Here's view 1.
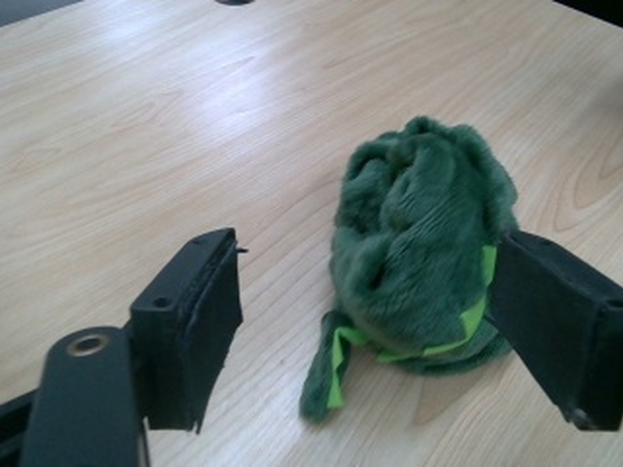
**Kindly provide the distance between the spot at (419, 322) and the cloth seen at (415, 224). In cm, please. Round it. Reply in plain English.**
Estimated: 4 centimetres.

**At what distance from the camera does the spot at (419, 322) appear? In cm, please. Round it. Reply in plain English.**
Its depth is about 17 centimetres.

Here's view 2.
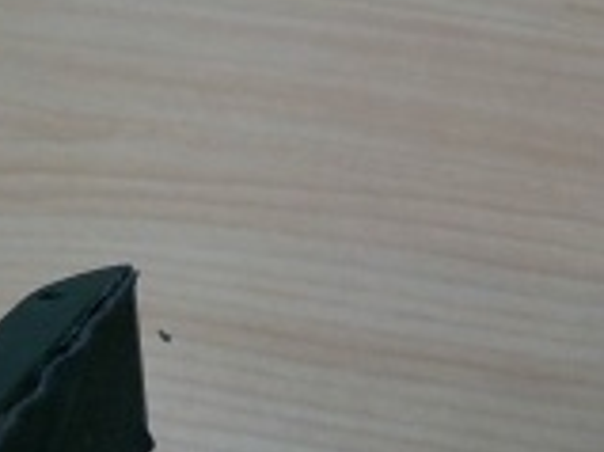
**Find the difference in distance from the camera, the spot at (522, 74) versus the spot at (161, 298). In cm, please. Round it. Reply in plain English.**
Looks like 4 centimetres.

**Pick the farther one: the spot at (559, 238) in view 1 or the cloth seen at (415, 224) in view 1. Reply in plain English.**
It would be the spot at (559, 238) in view 1.

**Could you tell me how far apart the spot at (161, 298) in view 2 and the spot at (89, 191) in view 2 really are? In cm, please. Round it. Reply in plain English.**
It's about 5 centimetres.

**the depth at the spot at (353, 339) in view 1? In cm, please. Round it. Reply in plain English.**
The depth is 20 centimetres.

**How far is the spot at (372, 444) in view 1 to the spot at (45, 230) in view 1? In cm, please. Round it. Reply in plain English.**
Roughly 22 centimetres in a straight line.

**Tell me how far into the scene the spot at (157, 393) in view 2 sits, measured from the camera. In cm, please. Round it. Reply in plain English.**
Looks like 18 centimetres.

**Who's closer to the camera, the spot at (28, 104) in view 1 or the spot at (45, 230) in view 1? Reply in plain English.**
The spot at (45, 230) in view 1 is nearer.

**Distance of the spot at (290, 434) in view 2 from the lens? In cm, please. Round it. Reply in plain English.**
17 centimetres, roughly.

